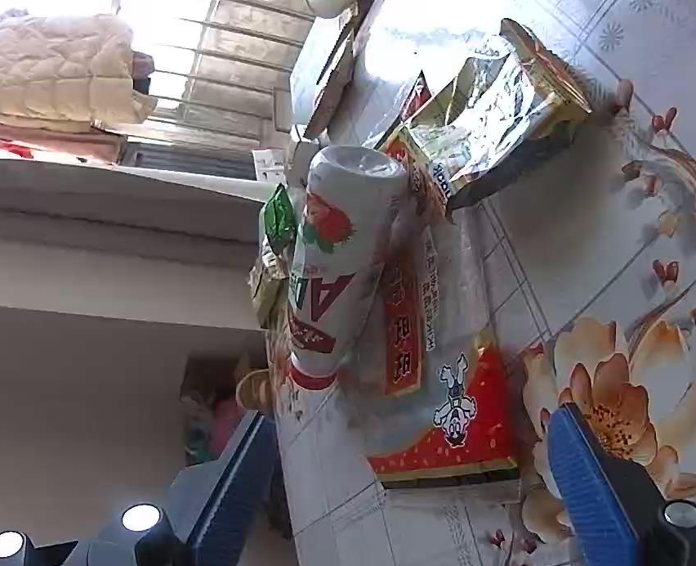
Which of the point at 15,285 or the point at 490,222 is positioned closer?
the point at 490,222

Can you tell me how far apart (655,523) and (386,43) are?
44.2 centimetres

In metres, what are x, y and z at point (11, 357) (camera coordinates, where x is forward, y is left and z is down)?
(1.243, 1.023, 0.211)

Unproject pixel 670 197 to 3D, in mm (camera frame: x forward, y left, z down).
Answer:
(157, -120, -33)

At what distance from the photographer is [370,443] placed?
36.3cm

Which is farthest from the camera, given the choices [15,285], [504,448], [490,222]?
[15,285]

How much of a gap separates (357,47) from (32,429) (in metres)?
1.60

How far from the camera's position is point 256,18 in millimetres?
1992

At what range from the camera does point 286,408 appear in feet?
1.85

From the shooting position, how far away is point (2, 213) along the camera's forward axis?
1174mm

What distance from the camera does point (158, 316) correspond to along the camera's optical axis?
126.4 centimetres

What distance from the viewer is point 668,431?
0.15m

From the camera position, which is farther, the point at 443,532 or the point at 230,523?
the point at 443,532

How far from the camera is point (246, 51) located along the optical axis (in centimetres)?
211.8

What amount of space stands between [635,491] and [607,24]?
20.8 centimetres

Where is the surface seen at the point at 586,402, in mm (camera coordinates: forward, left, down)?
(187, -99, 50)

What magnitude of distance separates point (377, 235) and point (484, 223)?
0.256ft

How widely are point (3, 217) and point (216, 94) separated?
1.36 m

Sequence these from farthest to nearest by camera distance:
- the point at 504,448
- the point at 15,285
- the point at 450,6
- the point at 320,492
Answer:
1. the point at 15,285
2. the point at 320,492
3. the point at 450,6
4. the point at 504,448

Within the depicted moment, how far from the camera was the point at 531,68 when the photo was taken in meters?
0.21

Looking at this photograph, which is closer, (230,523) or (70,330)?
(230,523)

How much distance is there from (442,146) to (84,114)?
173.6 centimetres

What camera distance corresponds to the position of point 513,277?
241mm
